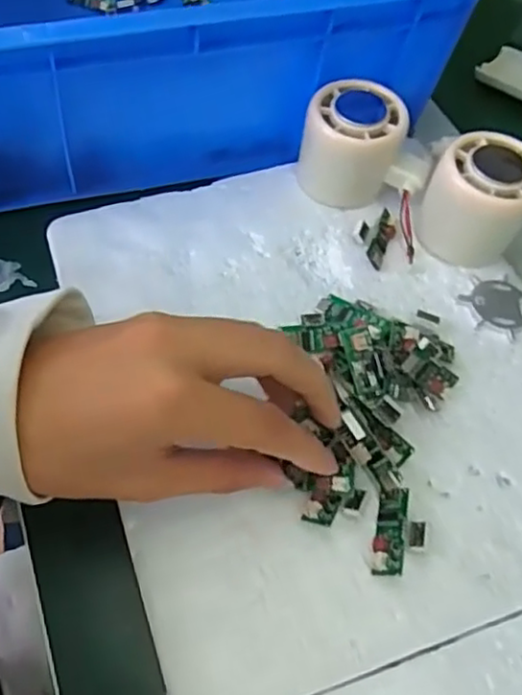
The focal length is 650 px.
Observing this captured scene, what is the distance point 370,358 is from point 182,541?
0.124m

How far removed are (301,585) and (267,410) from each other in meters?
0.085

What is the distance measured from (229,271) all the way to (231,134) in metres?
0.092

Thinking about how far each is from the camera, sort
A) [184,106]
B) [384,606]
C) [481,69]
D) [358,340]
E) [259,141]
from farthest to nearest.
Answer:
[481,69], [259,141], [184,106], [358,340], [384,606]

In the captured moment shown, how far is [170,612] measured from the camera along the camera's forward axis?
0.280 m

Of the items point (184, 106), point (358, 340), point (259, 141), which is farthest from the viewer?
point (259, 141)

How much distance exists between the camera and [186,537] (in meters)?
0.291

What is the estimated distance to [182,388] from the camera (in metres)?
0.227

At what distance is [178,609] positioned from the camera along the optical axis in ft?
0.920

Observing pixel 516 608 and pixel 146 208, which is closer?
pixel 516 608

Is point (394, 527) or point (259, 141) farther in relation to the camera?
point (259, 141)

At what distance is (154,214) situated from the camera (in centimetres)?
38.4

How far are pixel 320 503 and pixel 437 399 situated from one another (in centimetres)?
8.4

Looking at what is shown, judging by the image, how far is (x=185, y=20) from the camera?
0.299 meters

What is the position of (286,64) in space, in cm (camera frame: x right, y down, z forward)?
(1.3, -15.9, 35.2)

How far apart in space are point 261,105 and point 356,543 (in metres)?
0.246

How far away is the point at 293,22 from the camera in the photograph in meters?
0.321

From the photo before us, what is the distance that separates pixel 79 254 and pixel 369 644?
0.248m

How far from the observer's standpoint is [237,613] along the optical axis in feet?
0.926

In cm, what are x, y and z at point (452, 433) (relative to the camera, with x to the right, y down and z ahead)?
(9.1, 4.0, 33.3)

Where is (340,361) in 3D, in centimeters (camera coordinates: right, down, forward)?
(3.8, 0.5, 33.6)

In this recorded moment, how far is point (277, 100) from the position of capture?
37.6 cm
